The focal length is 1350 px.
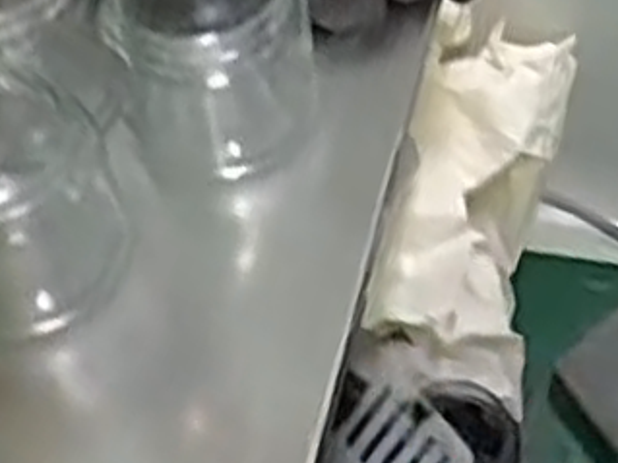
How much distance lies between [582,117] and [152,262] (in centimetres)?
34.3

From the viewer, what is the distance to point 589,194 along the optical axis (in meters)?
0.796

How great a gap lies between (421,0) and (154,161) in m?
0.117

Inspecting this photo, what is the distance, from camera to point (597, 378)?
73.7 centimetres

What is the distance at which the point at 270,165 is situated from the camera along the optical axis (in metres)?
0.496

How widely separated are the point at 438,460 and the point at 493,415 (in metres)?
0.069

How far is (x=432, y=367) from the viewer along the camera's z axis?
2.311 feet

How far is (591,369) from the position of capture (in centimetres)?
74.0

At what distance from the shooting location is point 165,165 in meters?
0.468

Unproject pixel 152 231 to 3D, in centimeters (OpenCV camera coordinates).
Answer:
(-5.5, 0.0, 48.7)

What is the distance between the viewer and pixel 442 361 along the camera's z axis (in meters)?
0.704

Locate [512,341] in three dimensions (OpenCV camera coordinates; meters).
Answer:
(0.112, 0.061, 0.735)

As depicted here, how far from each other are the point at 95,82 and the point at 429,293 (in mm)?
296

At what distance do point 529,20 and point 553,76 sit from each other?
0.039 metres

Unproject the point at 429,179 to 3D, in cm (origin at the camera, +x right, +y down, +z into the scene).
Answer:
(6.1, -2.7, 68.6)

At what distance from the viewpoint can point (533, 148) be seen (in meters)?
0.701

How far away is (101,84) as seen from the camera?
0.457 meters

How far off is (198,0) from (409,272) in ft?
0.874
